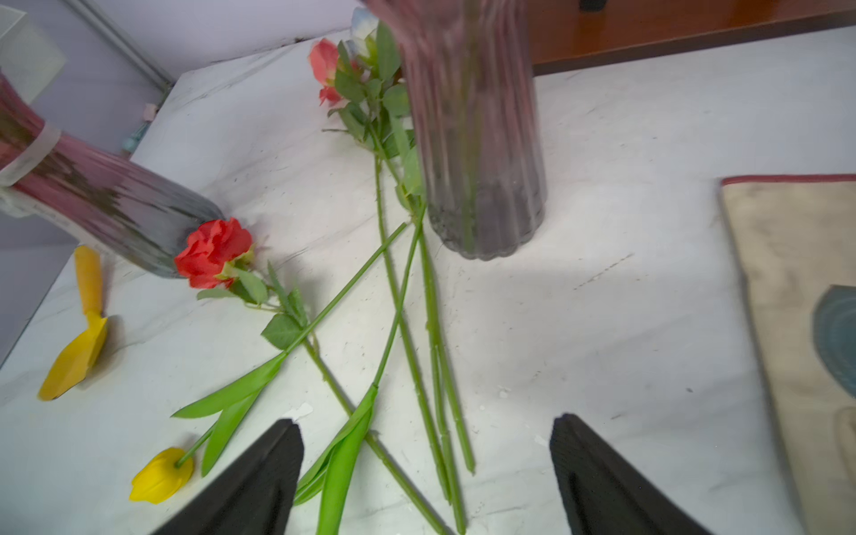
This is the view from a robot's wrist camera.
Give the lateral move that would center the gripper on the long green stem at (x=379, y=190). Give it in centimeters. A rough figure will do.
Looks like 5 centimeters to the left.

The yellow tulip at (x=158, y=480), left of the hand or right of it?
I'm going with left.

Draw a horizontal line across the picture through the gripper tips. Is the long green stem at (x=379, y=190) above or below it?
The long green stem at (x=379, y=190) appears above the gripper tips in the picture.

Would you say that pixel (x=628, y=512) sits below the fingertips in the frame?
Yes.

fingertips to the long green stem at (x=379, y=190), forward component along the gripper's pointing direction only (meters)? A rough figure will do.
Around 0.27 meters to go.

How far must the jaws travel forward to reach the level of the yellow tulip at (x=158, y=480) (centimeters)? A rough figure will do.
Approximately 8 centimeters.

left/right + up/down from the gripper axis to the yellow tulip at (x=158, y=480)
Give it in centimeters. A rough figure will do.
Move the gripper 22 centimeters to the left and 18 centimeters down.

